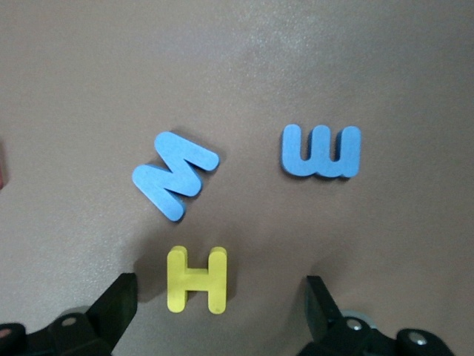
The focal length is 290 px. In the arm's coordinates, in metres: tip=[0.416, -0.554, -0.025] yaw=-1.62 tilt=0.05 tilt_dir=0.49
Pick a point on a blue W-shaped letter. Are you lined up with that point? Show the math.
Blue W-shaped letter: pixel (157, 182)
Going straight down, the gripper lands at: (221, 289)
Offset right in the image ≈ -0.027 m
Offset up in the image ≈ 0.064 m
Image right, in the arm's axes = (cos(yaw), sin(yaw)) = (cos(-1.62), sin(-1.62)) = (-0.049, -0.999)
Image up, in the arm's axes = (-sin(yaw), cos(yaw)) = (0.999, -0.049)
Move = offset right * image right + offset up * image up = -0.027 * (-0.049, -0.999) + 0.064 * (0.999, -0.049) = (0.065, 0.024) m
New position = tip + move = (0.416, -0.554) + (0.065, 0.024) = (0.481, -0.530) m
Length of the move = sqrt(0.065^2 + 0.024^2) = 0.069 m
Lined up (within 0.02 m)? 0.069 >= 0.02, so no
